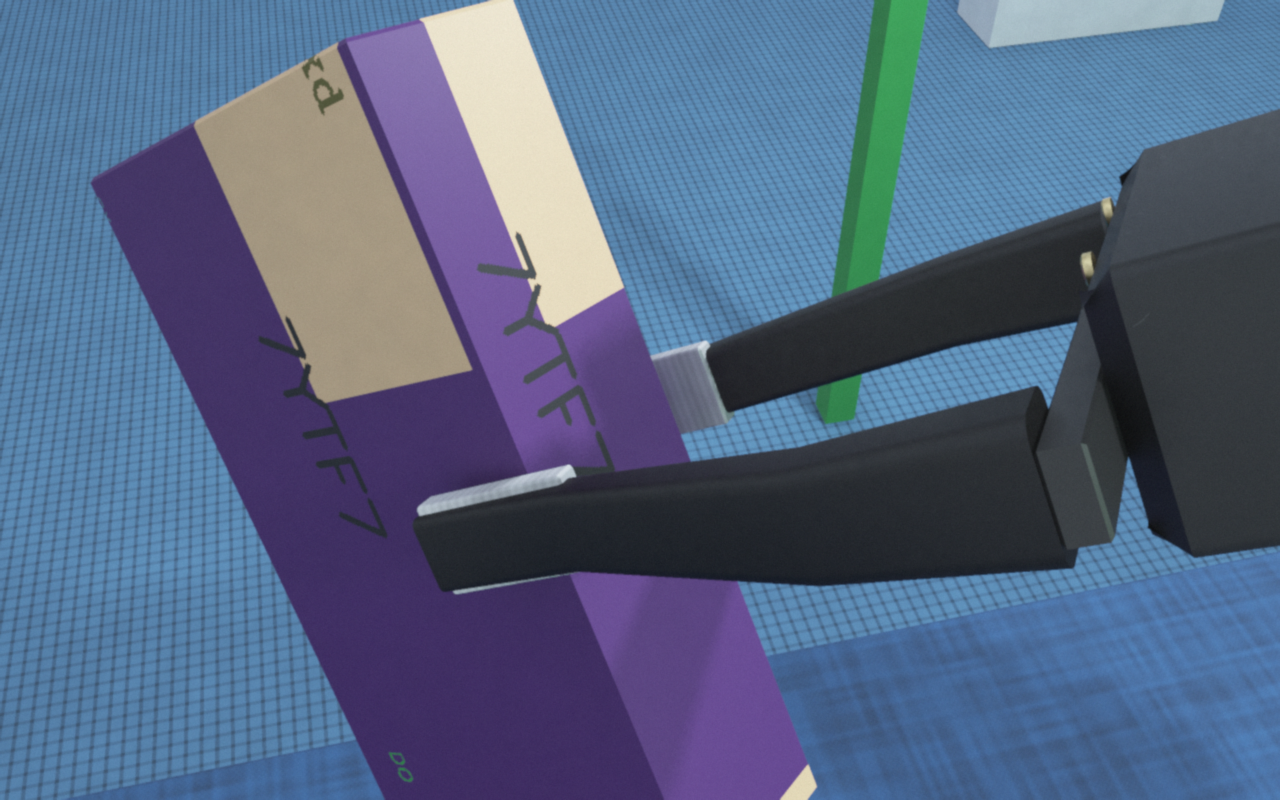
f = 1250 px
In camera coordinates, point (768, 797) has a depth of 247mm.
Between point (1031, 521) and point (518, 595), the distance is 106mm.
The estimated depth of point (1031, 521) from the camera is 146mm.
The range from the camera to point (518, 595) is 225mm.
